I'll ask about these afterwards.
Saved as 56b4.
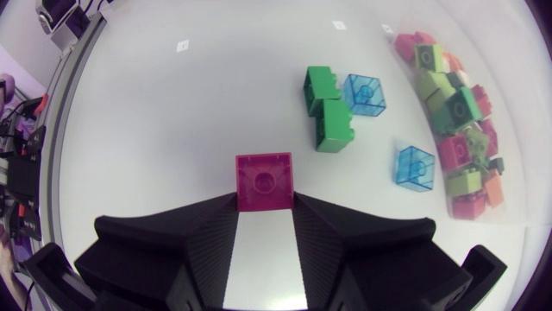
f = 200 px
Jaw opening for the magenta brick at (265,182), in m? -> 0.030 m
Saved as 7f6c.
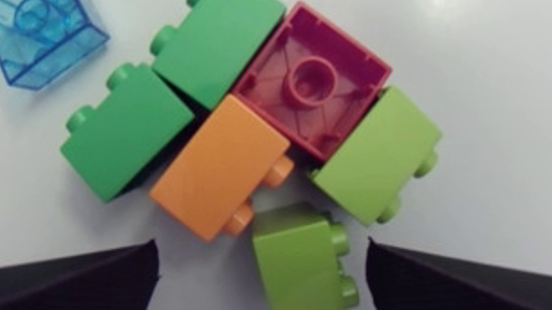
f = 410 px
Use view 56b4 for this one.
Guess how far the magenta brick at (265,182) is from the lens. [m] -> 0.105 m
